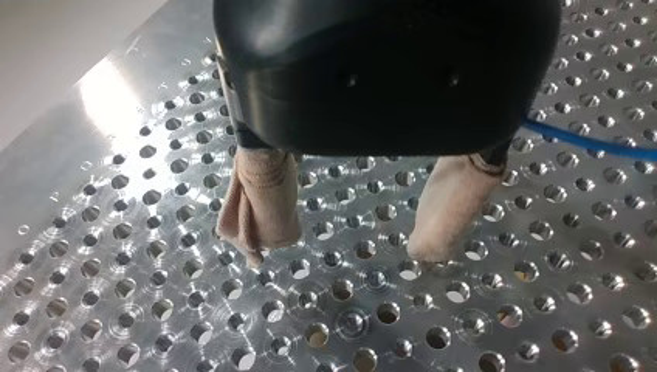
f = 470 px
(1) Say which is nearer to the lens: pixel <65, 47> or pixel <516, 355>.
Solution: pixel <516, 355>
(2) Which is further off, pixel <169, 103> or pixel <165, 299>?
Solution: pixel <169, 103>
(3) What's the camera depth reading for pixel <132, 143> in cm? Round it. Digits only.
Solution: 24
